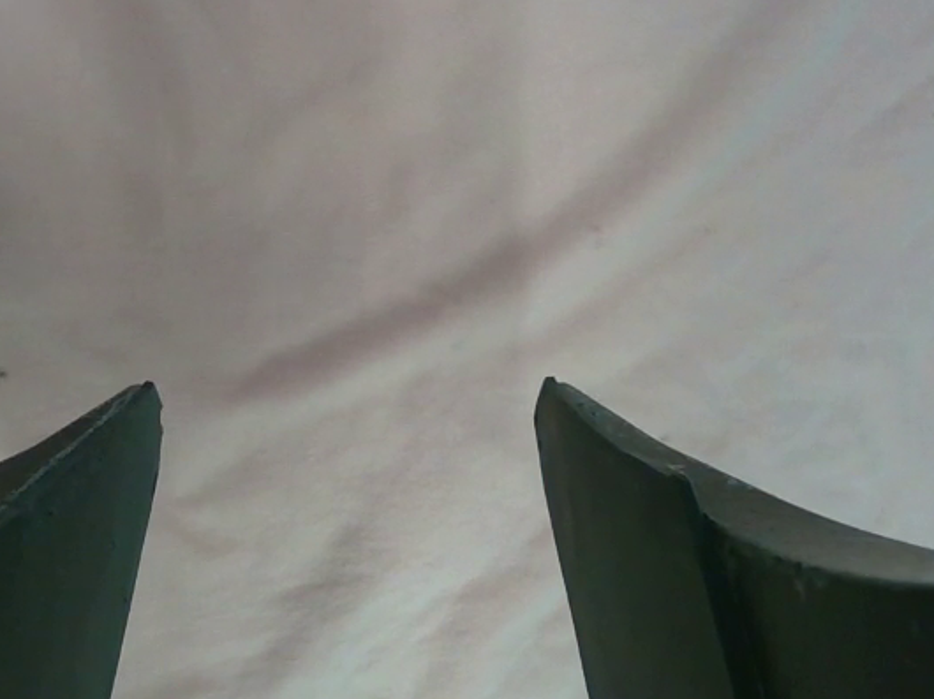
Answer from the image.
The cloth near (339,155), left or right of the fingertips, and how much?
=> 0.003 m to the left
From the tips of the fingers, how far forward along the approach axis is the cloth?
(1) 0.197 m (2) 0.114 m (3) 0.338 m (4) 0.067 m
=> (4)
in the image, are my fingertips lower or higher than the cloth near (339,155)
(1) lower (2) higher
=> (1)
